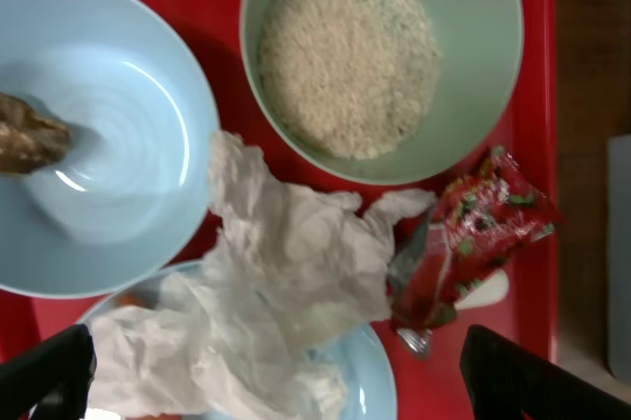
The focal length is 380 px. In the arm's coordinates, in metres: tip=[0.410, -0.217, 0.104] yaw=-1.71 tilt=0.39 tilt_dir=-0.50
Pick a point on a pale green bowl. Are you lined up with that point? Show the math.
Pale green bowl: at (479, 29)
Spot straight below the gripper: (257, 277)
Error right in the image: about 0.104 m
Error up in the image: about 0.110 m
Image right, in the arm's axes = (cos(yaw), sin(yaw)) = (cos(-1.71), sin(-1.71)) = (-0.139, -0.990)
Image up, in the arm's axes = (-sin(yaw), cos(yaw)) = (0.990, -0.139)
Move = error right * image right + error up * image up = 0.104 * (-0.139, -0.990) + 0.110 * (0.990, -0.139) = (0.094, -0.118) m
Goal = tip + move = (0.410, -0.217) + (0.094, -0.118) = (0.504, -0.335) m
Distance to move = sqrt(0.094^2 + (-0.118)^2) = 0.151 m
Lined up (within 0.02 m)? 0.151 >= 0.02, so no
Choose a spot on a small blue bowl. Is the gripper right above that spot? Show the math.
Small blue bowl: at (63, 232)
Spot straight below the gripper: (257, 277)
Error right in the image: about -0.091 m
Error up in the image: about 0.014 m
Image right, in the arm's axes = (cos(yaw), sin(yaw)) = (cos(-1.71), sin(-1.71)) = (-0.139, -0.990)
Image up, in the arm's axes = (-sin(yaw), cos(yaw)) = (0.990, -0.139)
Move = error right * image right + error up * image up = -0.091 * (-0.139, -0.990) + 0.014 * (0.990, -0.139) = (0.027, 0.088) m
Goal = tip + move = (0.410, -0.217) + (0.027, 0.088) = (0.437, -0.129) m
Distance to move = sqrt(0.027^2 + 0.088^2) = 0.092 m
Lined up (within 0.02 m)? 0.092 >= 0.02, so no
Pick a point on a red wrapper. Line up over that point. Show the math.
Red wrapper: at (494, 215)
Spot straight below the gripper: (257, 277)
Error right in the image: about 0.138 m
Error up in the image: about 0.021 m
Image right, in the arm's axes = (cos(yaw), sin(yaw)) = (cos(-1.71), sin(-1.71)) = (-0.139, -0.990)
Image up, in the arm's axes = (-sin(yaw), cos(yaw)) = (0.990, -0.139)
Move = error right * image right + error up * image up = 0.138 * (-0.139, -0.990) + 0.021 * (0.990, -0.139) = (0.002, -0.140) m
Goal = tip + move = (0.410, -0.217) + (0.002, -0.140) = (0.412, -0.357) m
Distance to move = sqrt(0.002^2 + (-0.140)^2) = 0.140 m
Lined up before the move (within 0.02 m)? 0.140 >= 0.02, so no
